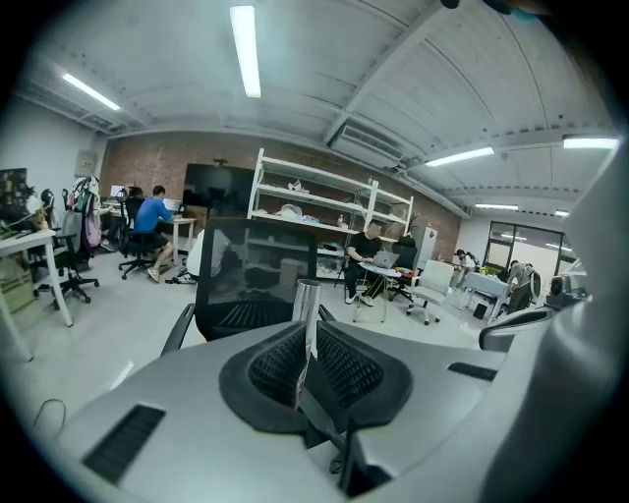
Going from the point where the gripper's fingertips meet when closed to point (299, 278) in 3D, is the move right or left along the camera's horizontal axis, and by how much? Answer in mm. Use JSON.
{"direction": "left", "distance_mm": 68}

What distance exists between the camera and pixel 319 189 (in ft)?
9.68

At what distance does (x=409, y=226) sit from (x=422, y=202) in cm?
115.3

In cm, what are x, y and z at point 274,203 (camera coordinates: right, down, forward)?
(-74.7, -87.8, 279.4)

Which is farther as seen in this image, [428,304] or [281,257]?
[428,304]

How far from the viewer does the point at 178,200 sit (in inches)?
80.20

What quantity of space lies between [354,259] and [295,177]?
196.2 centimetres

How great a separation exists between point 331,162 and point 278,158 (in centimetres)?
112.0

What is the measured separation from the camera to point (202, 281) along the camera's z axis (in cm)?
47.7

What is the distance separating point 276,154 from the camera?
263.8cm

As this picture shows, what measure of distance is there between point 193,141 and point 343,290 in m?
4.17

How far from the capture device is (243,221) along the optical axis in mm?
592

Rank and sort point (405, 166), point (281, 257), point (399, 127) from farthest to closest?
point (405, 166) > point (399, 127) > point (281, 257)

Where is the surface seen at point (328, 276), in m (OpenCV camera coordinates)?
(0.292, 0.520, 2.733)

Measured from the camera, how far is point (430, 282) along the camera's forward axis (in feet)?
6.94

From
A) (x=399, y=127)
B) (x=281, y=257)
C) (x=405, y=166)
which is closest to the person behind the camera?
(x=281, y=257)

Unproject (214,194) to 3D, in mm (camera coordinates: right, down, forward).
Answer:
(-1641, -917, 2149)

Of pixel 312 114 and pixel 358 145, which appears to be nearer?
pixel 312 114

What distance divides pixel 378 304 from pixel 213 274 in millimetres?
2427

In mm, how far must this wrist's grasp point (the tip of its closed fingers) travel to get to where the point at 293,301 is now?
549

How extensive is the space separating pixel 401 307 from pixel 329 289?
4.315ft

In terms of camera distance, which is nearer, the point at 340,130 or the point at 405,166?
the point at 340,130

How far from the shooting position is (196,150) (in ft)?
7.16

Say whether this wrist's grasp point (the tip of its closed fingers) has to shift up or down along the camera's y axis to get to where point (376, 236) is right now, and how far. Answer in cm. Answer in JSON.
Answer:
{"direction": "up", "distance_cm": 23.9}

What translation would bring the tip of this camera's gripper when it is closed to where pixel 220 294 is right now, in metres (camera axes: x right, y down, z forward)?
(-0.361, 0.121, 0.395)

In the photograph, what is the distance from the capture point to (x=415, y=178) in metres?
3.36

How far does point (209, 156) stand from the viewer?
7.509 ft
